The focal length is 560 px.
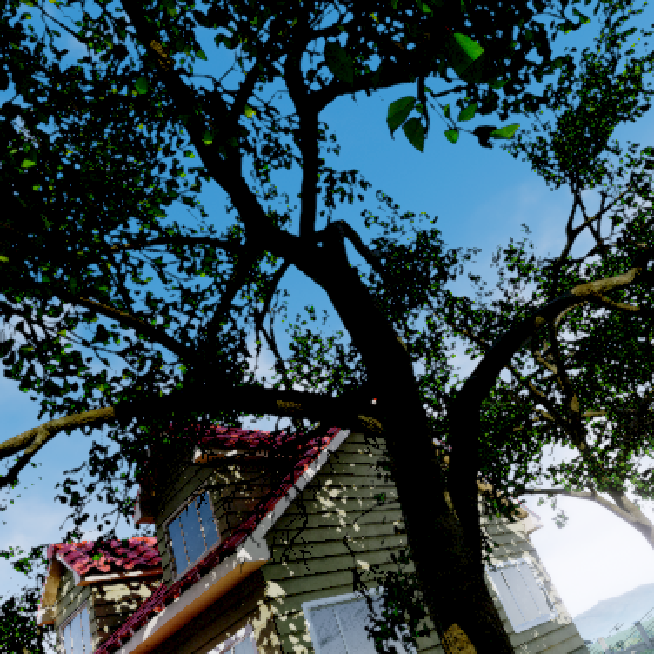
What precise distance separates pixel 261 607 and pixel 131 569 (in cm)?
581

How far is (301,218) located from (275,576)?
522 centimetres

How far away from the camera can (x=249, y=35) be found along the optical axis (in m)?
6.17

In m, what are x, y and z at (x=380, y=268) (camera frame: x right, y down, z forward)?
(0.89, -0.88, 9.00)

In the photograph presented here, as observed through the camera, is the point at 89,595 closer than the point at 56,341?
No

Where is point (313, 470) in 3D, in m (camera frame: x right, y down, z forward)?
(-0.19, 2.50, 9.40)

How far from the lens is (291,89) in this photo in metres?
5.49

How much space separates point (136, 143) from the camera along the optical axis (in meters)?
8.21

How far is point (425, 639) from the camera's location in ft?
28.5

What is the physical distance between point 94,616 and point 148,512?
3.12 m

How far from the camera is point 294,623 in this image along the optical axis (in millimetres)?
7487

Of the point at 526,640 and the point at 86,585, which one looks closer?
the point at 526,640

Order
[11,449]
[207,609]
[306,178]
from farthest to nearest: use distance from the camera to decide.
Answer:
[207,609] > [11,449] > [306,178]

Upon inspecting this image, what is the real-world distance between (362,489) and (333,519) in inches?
45.9

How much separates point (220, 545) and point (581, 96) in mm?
16267

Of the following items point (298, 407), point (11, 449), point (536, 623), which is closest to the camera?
point (298, 407)

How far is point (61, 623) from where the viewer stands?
12341 millimetres

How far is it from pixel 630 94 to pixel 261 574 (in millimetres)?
19434

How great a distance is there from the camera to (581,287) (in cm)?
556

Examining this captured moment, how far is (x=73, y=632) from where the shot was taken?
39.1 ft

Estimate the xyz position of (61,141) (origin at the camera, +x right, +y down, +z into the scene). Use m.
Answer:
(-3.38, -2.34, 7.86)

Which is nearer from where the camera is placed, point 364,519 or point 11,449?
point 11,449

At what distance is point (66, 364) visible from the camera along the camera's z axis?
951 centimetres
